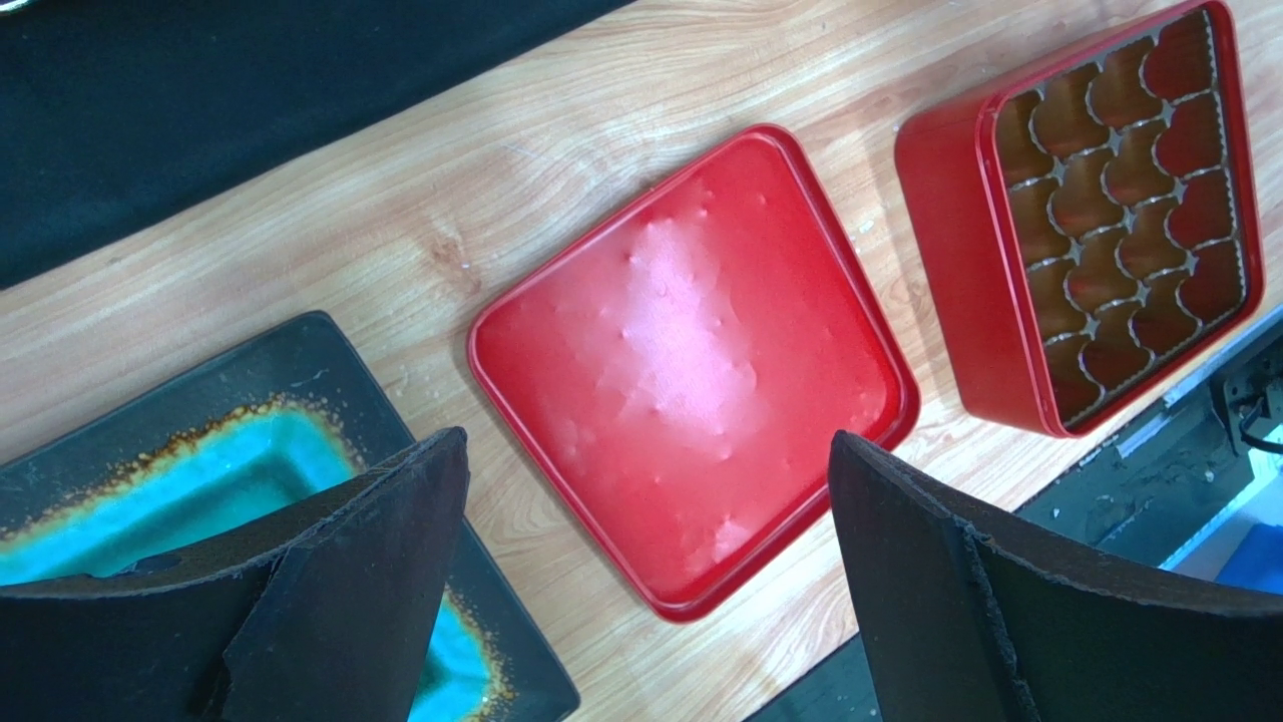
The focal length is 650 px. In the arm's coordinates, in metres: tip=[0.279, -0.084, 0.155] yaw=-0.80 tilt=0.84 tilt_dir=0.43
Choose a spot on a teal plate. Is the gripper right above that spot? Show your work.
Teal plate: pixel (227, 482)
Going straight down, the gripper lands at: (532, 379)
Gap right in the image ≈ -0.115 m
Gap up in the image ≈ -0.034 m
Image right, in the arm's axes = (cos(yaw), sin(yaw)) = (cos(-0.80), sin(-0.80)) = (0.697, -0.717)
Image up, in the arm's axes = (-sin(yaw), cos(yaw)) = (0.717, 0.697)
Move = gap right × image right + gap up × image up = -0.115 × (0.697, -0.717) + (-0.034) × (0.717, 0.697) = (-0.105, 0.059) m
Target = tip + move = (0.279, -0.084) + (-0.105, 0.059) = (0.174, -0.025) m
Distance to move = √((-0.105)² + 0.059²) = 0.120 m
Lined up (within 0.02 m)? 0.120 ≥ 0.02, so no
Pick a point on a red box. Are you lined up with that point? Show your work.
Red box: pixel (1122, 211)
Going straight down, the gripper lands at: (532, 379)
Gap right in the image ≈ 0.311 m
Gap up in the image ≈ 0.087 m
Image right, in the arm's axes = (cos(yaw), sin(yaw)) = (cos(-0.80), sin(-0.80)) = (0.697, -0.717)
Image up, in the arm's axes = (-sin(yaw), cos(yaw)) = (0.717, 0.697)
Move = gap right × image right + gap up × image up = 0.311 × (0.697, -0.717) + 0.087 × (0.717, 0.697) = (0.279, -0.162) m
Target = tip + move = (0.279, -0.084) + (0.279, -0.162) = (0.558, -0.246) m
Distance to move = √(0.279² + (-0.162)²) = 0.323 m
Lined up (within 0.02 m)? 0.323 ≥ 0.02, so no
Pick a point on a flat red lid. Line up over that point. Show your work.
Flat red lid: pixel (693, 361)
Going straight down, the gripper lands at: (532, 379)
Gap right in the image ≈ 0.078 m
Gap up in the image ≈ 0.006 m
Image right, in the arm's axes = (cos(yaw), sin(yaw)) = (cos(-0.80), sin(-0.80)) = (0.697, -0.717)
Image up, in the arm's axes = (-sin(yaw), cos(yaw)) = (0.717, 0.697)
Move = gap right × image right + gap up × image up = 0.078 × (0.697, -0.717) + 0.006 × (0.717, 0.697) = (0.059, -0.052) m
Target = tip + move = (0.279, -0.084) + (0.059, -0.052) = (0.338, -0.136) m
Distance to move = √(0.059² + (-0.052)²) = 0.079 m
Lined up already (within 0.02 m)? 0.079 ≥ 0.02, so no
